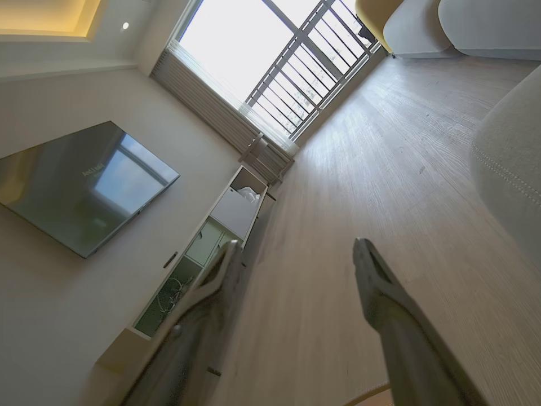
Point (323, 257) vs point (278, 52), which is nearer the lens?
point (323, 257)

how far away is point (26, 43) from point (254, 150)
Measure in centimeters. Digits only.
215

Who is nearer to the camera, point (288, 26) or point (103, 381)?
point (103, 381)

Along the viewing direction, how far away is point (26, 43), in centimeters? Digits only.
234

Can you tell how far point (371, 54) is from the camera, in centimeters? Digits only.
309

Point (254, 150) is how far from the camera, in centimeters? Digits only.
334

